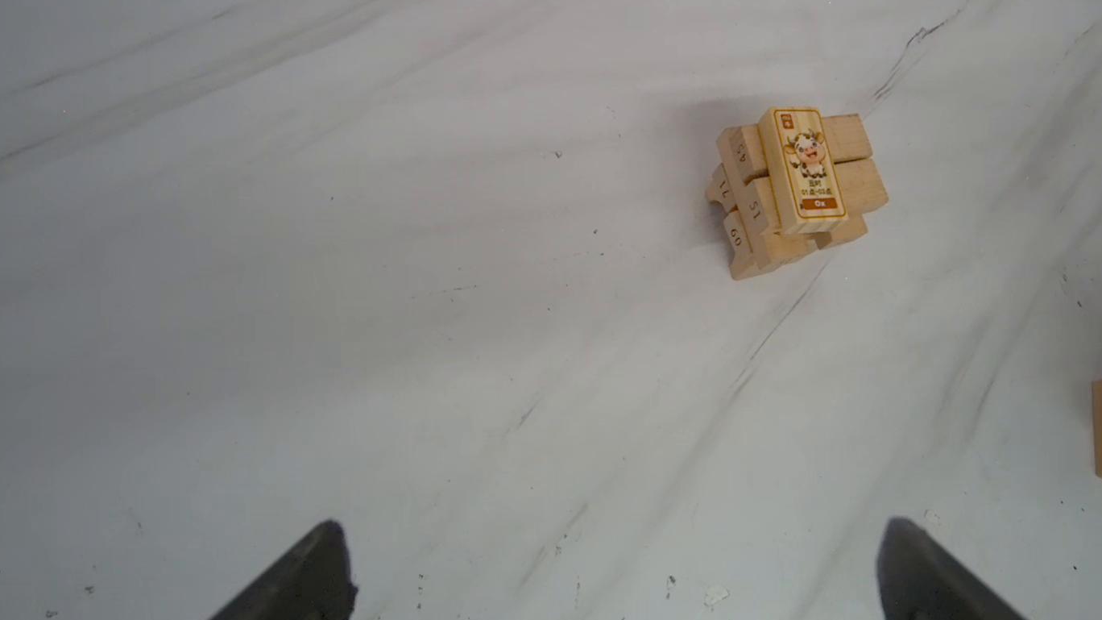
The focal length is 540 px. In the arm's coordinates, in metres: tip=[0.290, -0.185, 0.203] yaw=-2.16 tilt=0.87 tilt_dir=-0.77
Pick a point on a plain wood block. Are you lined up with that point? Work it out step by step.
Plain wood block: pixel (863, 189)
Spot straight below the gripper: (529, 509)
Offset right in the image ≈ 0.165 m
Offset up in the image ≈ 0.145 m
Image right, in the arm's axes = (cos(yaw), sin(yaw)) = (cos(-2.16), sin(-2.16)) = (-0.556, -0.831)
Image up, in the arm's axes = (-sin(yaw), cos(yaw)) = (0.831, -0.556)
Move = offset right × image right + offset up × image up = 0.165 × (-0.556, -0.831) + 0.145 × (0.831, -0.556) = (0.029, -0.218) m
New position = tip + move = (0.290, -0.185) + (0.029, -0.218) = (0.319, -0.403) m
Distance to move = √(0.029² + (-0.218)²) = 0.220 m
Lined up (within 0.02 m)? 0.220 ≥ 0.02, so no
